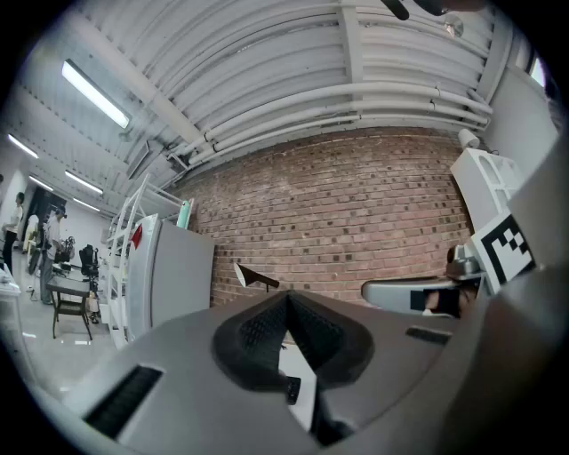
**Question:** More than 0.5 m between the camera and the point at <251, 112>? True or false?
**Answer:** True.

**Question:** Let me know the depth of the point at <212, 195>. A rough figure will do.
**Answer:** Its depth is about 1.42 m.

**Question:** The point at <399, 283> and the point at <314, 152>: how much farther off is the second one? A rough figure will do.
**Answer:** I'd say 1.03 m.

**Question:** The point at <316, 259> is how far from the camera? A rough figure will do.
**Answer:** 0.86 m or so.

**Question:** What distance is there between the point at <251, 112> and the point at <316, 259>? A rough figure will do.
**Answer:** Around 1.35 m, point to point.

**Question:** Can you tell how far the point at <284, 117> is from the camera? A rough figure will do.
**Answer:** 1.02 m, roughly.

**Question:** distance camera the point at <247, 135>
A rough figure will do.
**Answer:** Roughly 1.16 m from the viewpoint.

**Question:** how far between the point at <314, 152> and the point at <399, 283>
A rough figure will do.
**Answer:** Just about 1.29 m.

